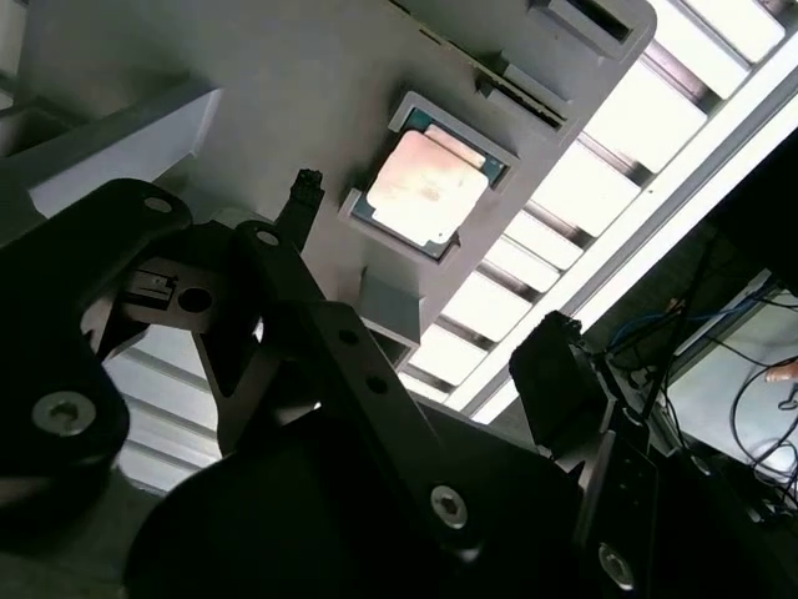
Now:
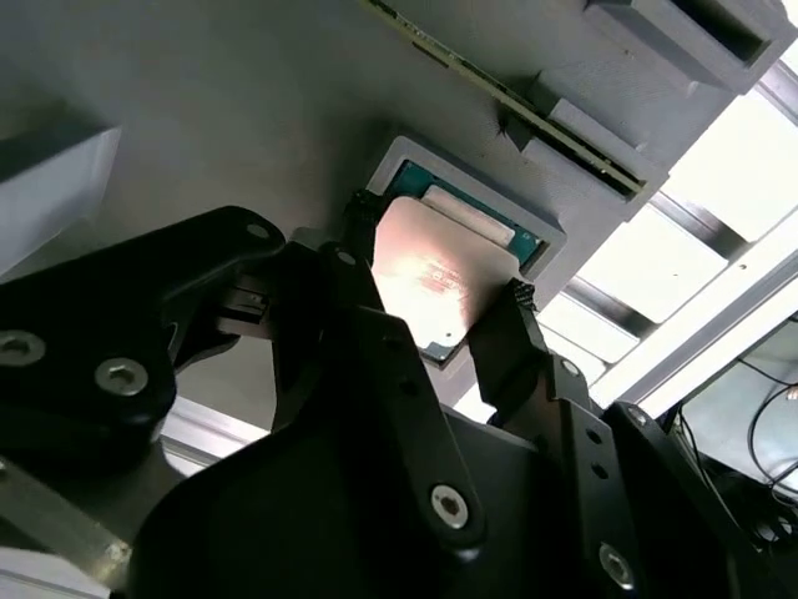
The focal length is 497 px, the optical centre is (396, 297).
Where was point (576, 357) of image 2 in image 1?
[537, 264]
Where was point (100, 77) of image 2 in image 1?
[214, 53]
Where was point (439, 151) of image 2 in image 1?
[436, 103]
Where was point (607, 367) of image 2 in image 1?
[561, 274]
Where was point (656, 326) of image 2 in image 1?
[594, 239]
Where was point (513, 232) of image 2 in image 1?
[484, 159]
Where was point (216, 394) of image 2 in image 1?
hidden
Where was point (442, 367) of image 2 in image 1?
[438, 262]
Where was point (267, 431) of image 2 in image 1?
hidden
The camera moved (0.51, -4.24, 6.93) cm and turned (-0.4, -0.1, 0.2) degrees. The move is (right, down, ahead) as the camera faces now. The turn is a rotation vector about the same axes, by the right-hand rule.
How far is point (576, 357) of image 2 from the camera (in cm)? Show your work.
Match in image 1: (537, 264)
Lens distortion: small
Without the rotation = (537, 264) rotated by (0.4, 0.1, -0.2) degrees = (538, 260)
Parallax in y = 260 - 357 = -97 px
Pixels from centre = 260 - 297 = -37 px
Depth = (focal length · move down - pixels from centre · move ahead) / parallax = (497 · (-4.24) - (-37) · 6.93) / (-97) = (-2107.28 - (-256.41)) / (-97) = -1850.87 / (-97) = 19.1 cm
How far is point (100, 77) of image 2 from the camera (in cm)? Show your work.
Match in image 1: (214, 53)
Lens distortion: small
Without the rotation = (214, 53) rotated by (0.4, 0.1, -0.2) degrees = (213, 49)
Parallax in x = 213 - 100 = 113 px
Pixels from centre = 213 - 396 = -183 px
Depth = (focal length · move right - pixels from centre · move ahead) / parallax = (497 · 0.51 - (-183) · 6.93) / 113 = (253.47 - (-1268.19)) / 113 = 1521.66 / 113 = 13.5 cm
